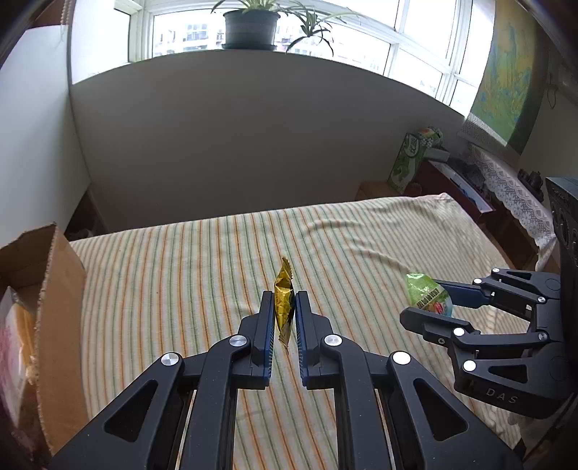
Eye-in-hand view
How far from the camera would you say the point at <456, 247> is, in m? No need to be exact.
Its depth is about 0.25m.
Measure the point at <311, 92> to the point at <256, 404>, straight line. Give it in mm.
My estimate is 651mm.
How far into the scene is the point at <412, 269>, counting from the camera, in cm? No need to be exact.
Close to 21cm.
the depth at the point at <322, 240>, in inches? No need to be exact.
The point at <322, 240> sits about 9in away.
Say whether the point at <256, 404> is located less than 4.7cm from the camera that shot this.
No
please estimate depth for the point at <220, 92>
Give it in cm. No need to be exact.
The point at <220, 92> sits about 45cm away.
